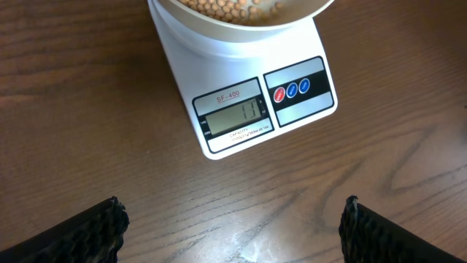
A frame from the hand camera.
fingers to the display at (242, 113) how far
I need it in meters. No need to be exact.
0.14 meters
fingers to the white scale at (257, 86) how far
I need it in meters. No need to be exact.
0.16 meters
